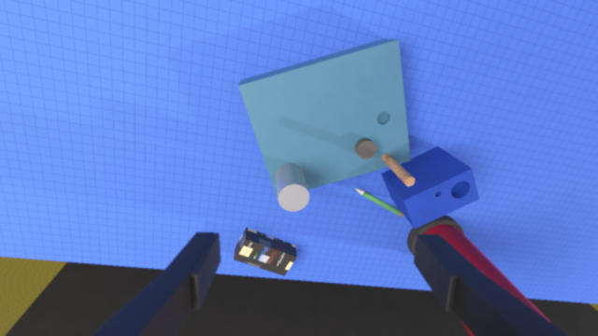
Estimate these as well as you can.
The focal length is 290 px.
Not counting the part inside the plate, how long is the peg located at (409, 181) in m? 0.068
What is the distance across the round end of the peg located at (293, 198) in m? 0.034
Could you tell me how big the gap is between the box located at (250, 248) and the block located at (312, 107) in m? 0.086
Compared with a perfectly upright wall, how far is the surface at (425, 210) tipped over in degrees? 90
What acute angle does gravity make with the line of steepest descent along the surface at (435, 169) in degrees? 0
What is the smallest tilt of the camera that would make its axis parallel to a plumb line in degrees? 26
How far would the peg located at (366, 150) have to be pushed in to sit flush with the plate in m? 0.011
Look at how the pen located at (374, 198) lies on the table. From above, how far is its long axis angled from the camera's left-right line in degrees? 33
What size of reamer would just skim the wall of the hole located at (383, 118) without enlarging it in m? 0.016
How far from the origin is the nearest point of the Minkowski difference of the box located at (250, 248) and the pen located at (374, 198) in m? 0.134
